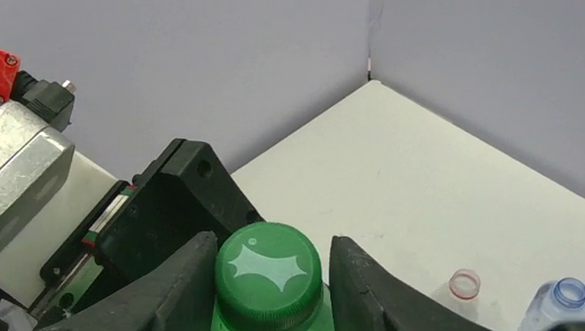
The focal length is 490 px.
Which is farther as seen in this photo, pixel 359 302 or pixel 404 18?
pixel 404 18

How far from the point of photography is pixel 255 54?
2.655 feet

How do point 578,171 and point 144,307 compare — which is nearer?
point 144,307

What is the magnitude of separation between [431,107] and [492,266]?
0.35 m

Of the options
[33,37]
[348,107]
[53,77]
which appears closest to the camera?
[33,37]

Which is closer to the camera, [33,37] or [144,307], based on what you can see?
[144,307]

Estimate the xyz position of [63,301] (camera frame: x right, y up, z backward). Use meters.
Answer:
(-0.084, -0.050, -0.176)

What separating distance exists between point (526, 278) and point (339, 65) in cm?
50.8

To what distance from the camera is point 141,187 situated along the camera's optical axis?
0.638 ft

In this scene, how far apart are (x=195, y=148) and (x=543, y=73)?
67.8cm

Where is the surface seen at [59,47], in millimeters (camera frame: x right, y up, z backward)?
(-285, 144, -593)

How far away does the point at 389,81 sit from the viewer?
1015 millimetres

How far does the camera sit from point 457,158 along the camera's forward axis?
2.882 feet

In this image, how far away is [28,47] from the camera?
1.867 ft

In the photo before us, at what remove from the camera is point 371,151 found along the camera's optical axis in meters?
0.91

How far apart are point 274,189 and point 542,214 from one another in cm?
44.0

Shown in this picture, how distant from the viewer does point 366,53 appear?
1.01 metres

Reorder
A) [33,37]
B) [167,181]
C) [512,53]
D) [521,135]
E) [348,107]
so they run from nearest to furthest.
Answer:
[167,181] < [33,37] < [512,53] < [521,135] < [348,107]

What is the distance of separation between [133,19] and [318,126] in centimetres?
43.2

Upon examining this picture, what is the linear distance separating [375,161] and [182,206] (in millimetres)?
712

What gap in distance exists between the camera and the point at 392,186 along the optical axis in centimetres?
85.2

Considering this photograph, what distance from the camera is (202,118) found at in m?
0.81

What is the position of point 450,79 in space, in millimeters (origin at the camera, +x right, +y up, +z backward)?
(280, 153, -880)
